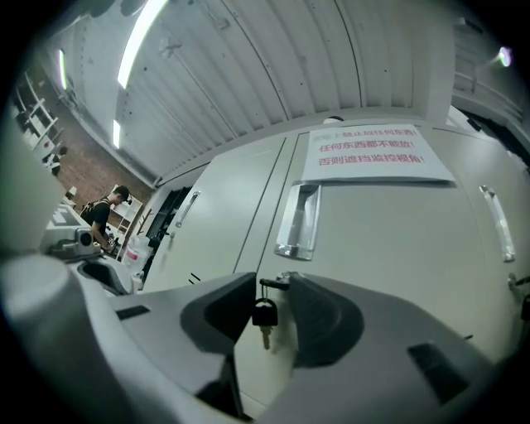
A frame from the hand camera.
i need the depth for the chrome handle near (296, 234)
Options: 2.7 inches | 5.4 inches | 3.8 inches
5.4 inches
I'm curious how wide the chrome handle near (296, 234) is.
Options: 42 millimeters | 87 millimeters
42 millimeters
